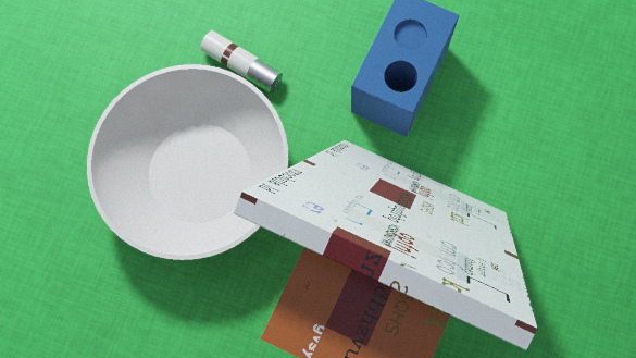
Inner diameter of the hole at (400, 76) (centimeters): 2.4 centimeters
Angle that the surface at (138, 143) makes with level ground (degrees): 45°
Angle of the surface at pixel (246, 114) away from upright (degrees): 40°
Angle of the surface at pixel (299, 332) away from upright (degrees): 90°
